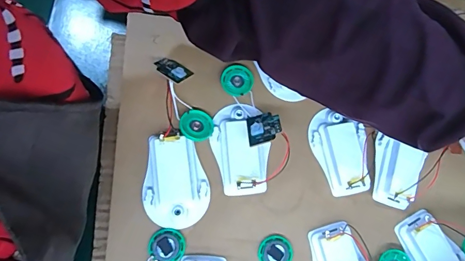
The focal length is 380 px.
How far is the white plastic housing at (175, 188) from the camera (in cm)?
31.0
